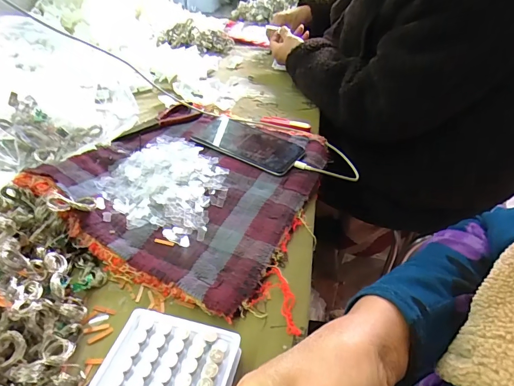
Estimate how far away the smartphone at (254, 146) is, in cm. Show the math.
Edge pixels: (202, 128), (293, 166)
Actual size parallel to the image plane ≈ 14.4 cm
Apparent size = √((293 − 202)² + (166 − 128)²) = 99 px
Focal length ≈ 370 px
Depth = focal length × actual size ÷ apparent size = 370 × 14.4 ÷ 99 = 53.8 cm
